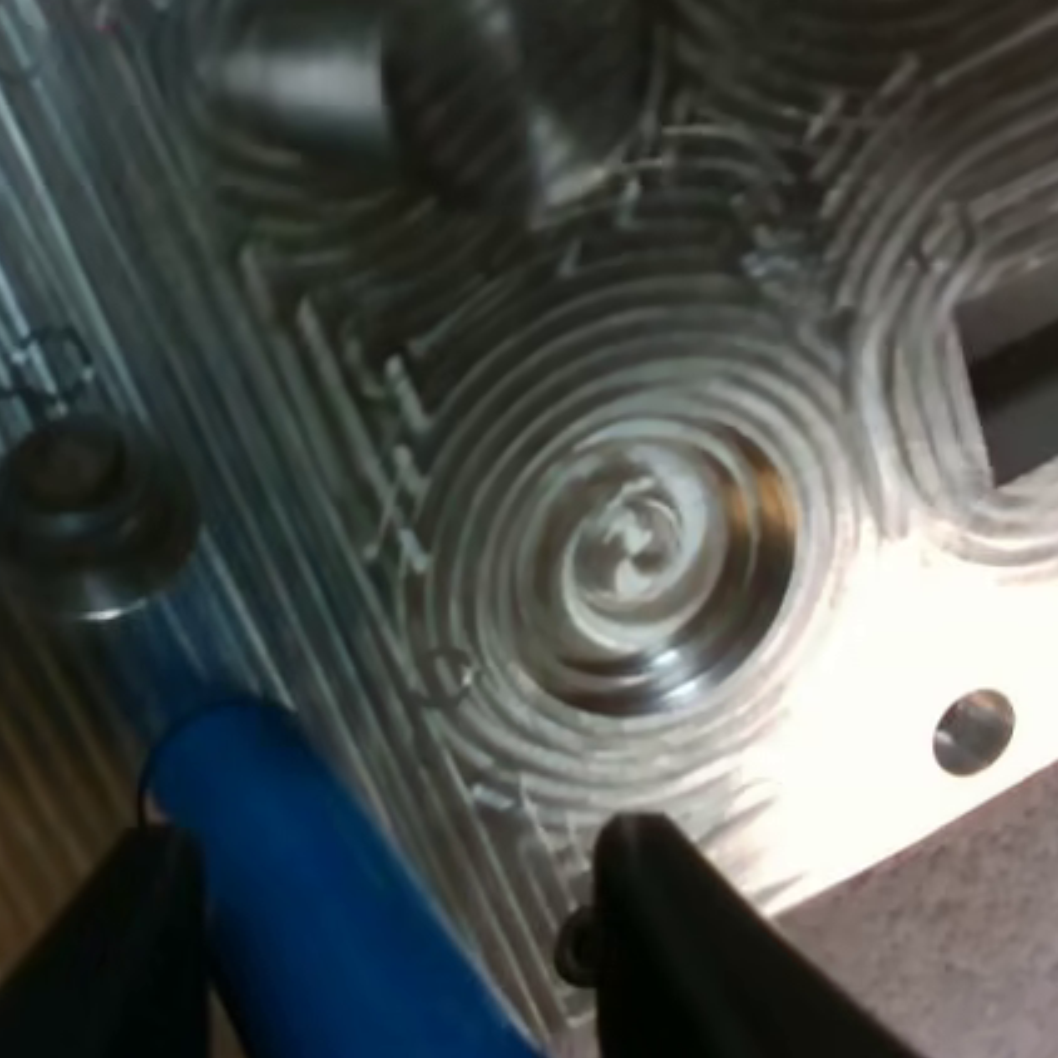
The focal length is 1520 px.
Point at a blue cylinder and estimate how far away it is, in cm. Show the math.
Location: (342, 974)
Endpoints: (222, 994), (404, 865)
Size in the image = √((404 − 222)² + (994 − 865)²) = 223 px
Physical size ≈ 1.7 cm
Distance from the camera = focal length × physical size ÷ size in the image = 1520 × 1.7 ÷ 223 = 11.6 cm
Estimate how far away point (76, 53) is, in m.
0.120
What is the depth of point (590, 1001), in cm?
16.5
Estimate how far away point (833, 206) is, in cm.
14.4
